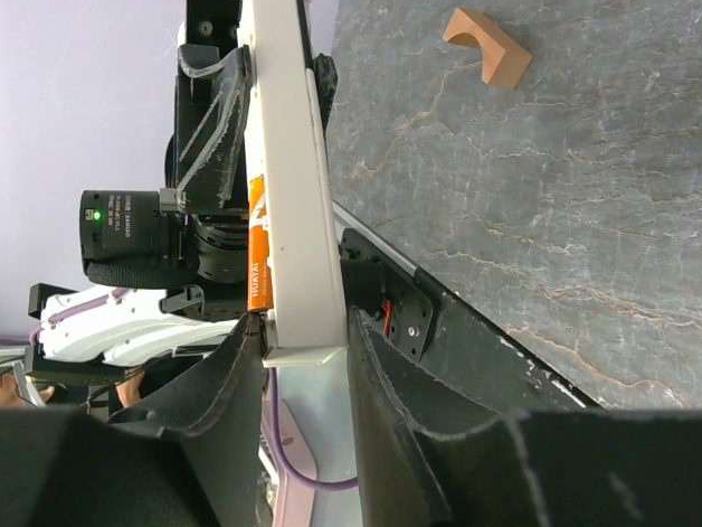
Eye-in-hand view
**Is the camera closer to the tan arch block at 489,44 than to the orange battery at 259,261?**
no

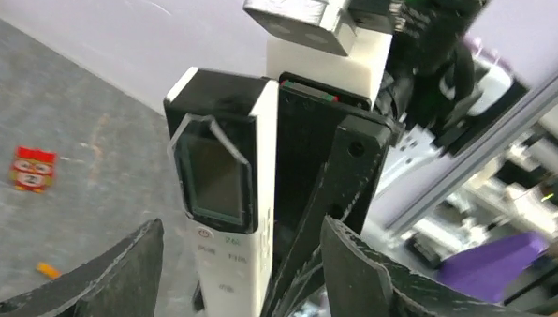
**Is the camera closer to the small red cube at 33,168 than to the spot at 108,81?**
yes

